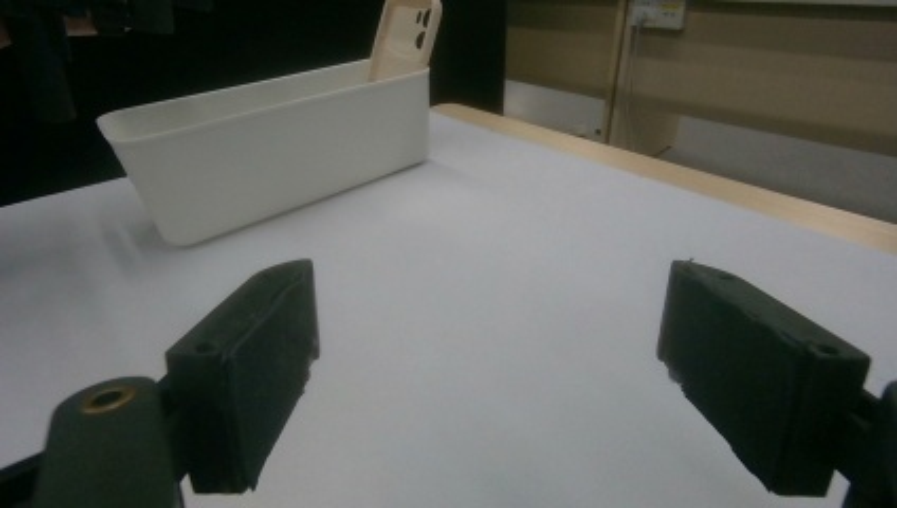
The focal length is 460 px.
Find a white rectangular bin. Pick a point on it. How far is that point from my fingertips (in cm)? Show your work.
Where the fingertips would meet: pixel (483, 281), depth ≈ 11.2 cm
White rectangular bin: pixel (238, 153), depth ≈ 35.6 cm
Ahead = object depth - fingertip depth = 35.6 - 11.2 = 24.4 cm
Right of the fingertips ≈ -17.2 cm
Down from the fingertips ≈ -8.5 cm
Total distance = sqrt(ahead^2 + right^2 + down^2) = sqrt(24.4^2 + (-17.2)^2 + (-8.5)^2) = 31.0 cm
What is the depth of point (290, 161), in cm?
38.6
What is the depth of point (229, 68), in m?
0.794
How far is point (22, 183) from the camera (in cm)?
62.6
